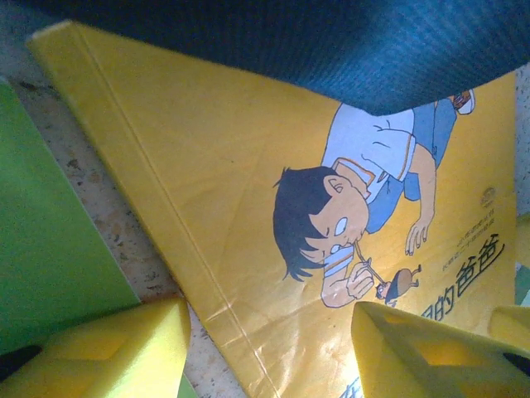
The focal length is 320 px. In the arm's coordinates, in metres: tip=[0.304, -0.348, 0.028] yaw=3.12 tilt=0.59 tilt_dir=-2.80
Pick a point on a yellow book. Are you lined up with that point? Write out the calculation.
Yellow book: at (240, 190)
Where the gripper would land: (256, 304)
Error right in the image ≈ -0.006 m
Error up in the image ≈ 0.037 m
Image right, in the arm's axes = (cos(yaw), sin(yaw)) = (cos(3.12), sin(3.12)) = (-1.000, 0.022)
Image up, in the arm's axes = (-sin(yaw), cos(yaw)) = (-0.022, -1.000)
Move = error right × image right + error up × image up = -0.006 × (-1.000, 0.022) + 0.037 × (-0.022, -1.000) = (0.005, -0.037) m
Goal = tip + move = (0.304, -0.348) + (0.005, -0.037) = (0.309, -0.385) m
Length of the move = √(0.005² + (-0.037)²) = 0.037 m
Lined up (within 0.02 m)? 0.037 ≥ 0.02, so no
